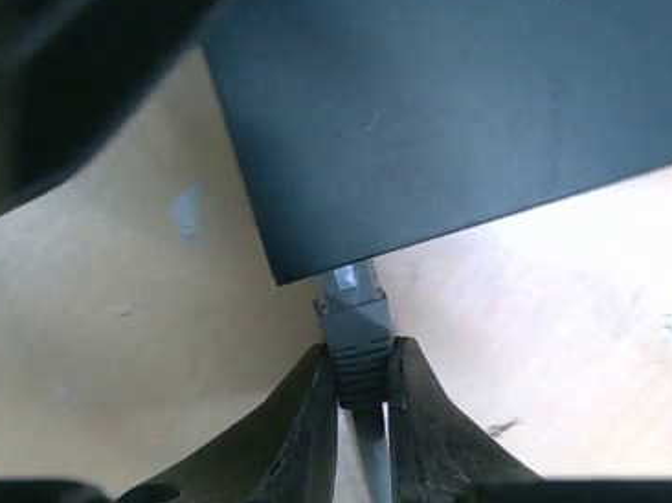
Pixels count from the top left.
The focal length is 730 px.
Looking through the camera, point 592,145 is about 11.8cm away.
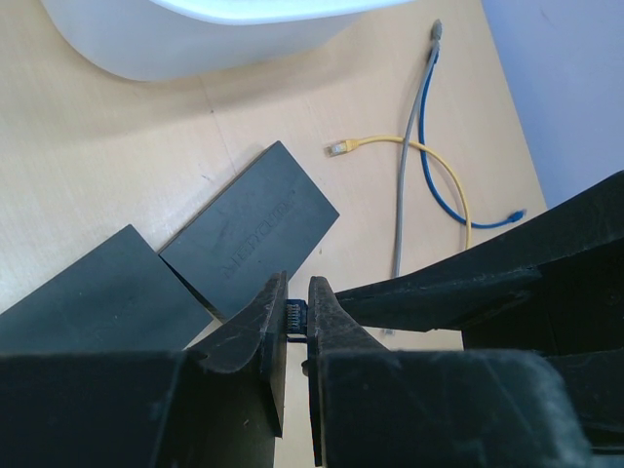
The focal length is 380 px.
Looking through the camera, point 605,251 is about 11.2cm away.
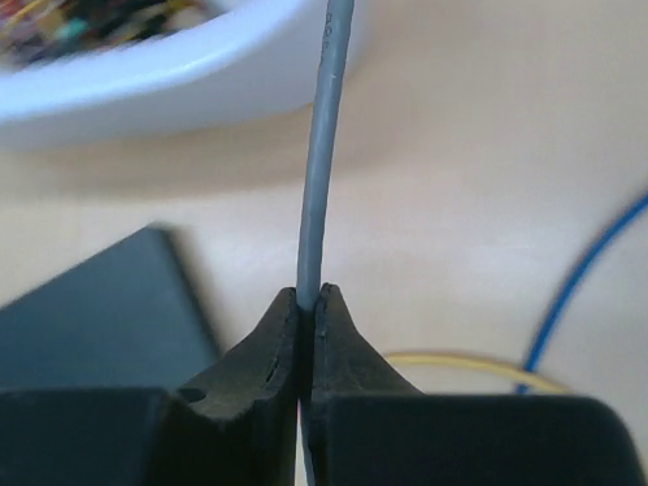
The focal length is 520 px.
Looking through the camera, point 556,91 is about 28.1cm away.
